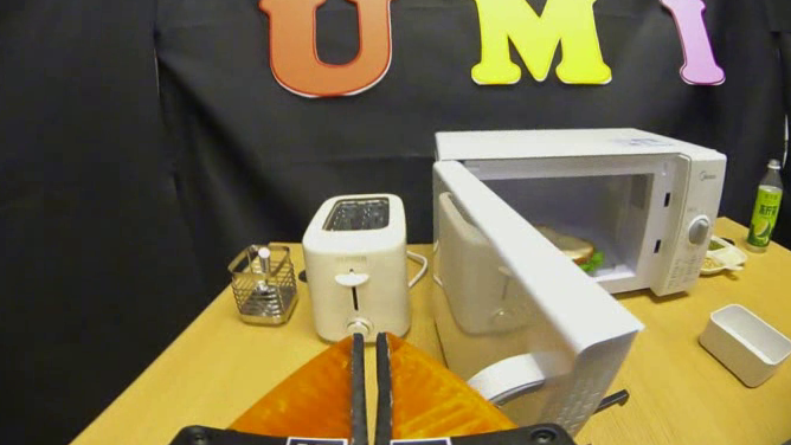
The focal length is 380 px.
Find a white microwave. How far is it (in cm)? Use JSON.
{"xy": [592, 201], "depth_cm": 54.6}
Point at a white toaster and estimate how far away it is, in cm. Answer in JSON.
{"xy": [355, 266], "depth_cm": 37.0}
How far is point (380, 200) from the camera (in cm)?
52.4
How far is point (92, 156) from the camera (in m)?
0.57
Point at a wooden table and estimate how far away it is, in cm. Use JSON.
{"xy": [195, 391], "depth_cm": 31.4}
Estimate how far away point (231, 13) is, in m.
0.70
